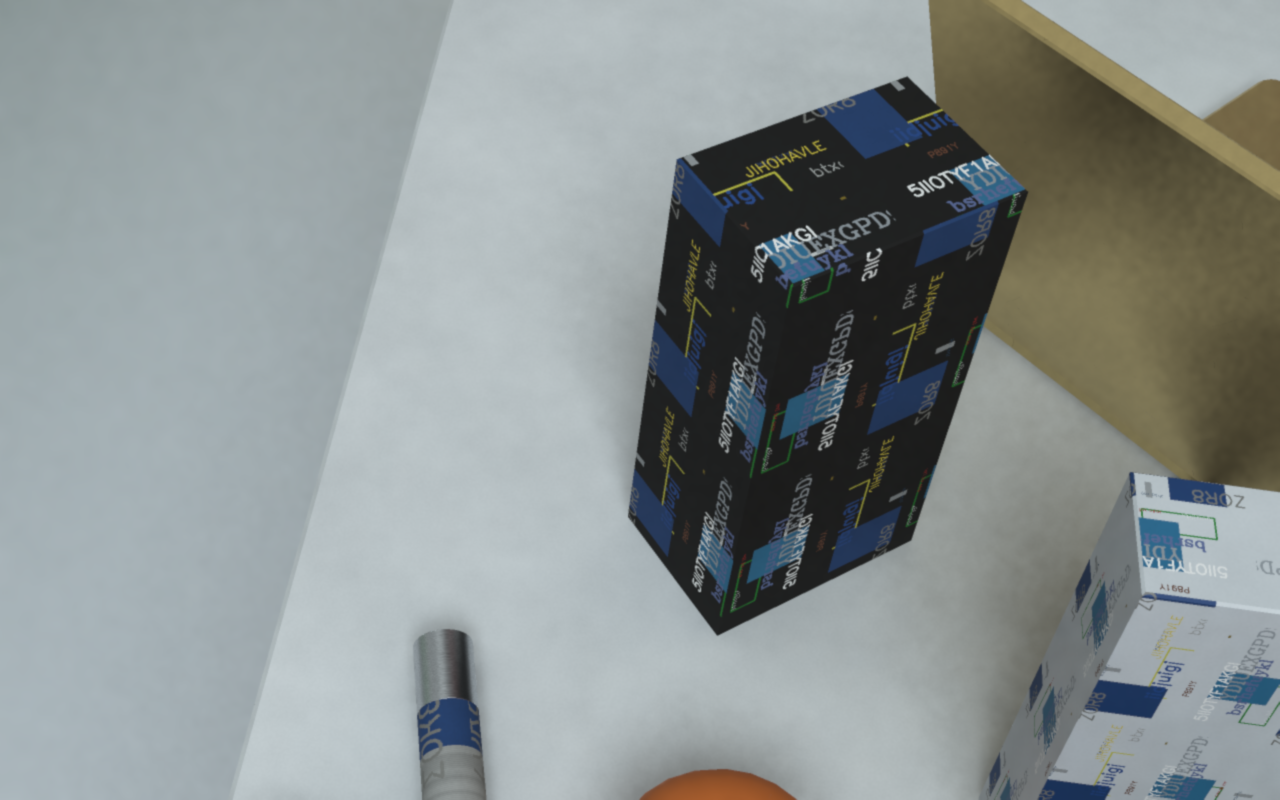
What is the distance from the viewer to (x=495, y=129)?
83.5 centimetres

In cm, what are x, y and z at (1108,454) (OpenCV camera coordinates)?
(18.9, 2.2, 73.9)

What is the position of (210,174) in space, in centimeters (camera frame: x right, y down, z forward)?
(-39.5, -20.7, 168.0)

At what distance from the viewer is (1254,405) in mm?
638

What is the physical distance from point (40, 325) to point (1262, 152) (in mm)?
1054

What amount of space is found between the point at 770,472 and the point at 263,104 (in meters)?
1.257

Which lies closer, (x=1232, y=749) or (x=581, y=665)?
(x=1232, y=749)

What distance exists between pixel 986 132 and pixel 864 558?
0.164 meters

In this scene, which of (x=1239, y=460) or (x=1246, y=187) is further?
(x=1239, y=460)

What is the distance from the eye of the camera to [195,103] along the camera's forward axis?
1742 mm

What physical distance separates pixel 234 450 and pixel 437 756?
35.97 inches

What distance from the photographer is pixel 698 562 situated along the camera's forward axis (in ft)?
2.148

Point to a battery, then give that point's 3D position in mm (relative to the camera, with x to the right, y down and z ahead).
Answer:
[448, 717], at (-64, 106, 609)

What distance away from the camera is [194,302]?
1574 millimetres

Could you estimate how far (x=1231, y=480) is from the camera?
0.699m

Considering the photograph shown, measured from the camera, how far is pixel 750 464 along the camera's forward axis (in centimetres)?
59.1

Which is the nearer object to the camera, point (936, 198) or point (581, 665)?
point (936, 198)

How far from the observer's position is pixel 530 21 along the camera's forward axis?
2.917 feet
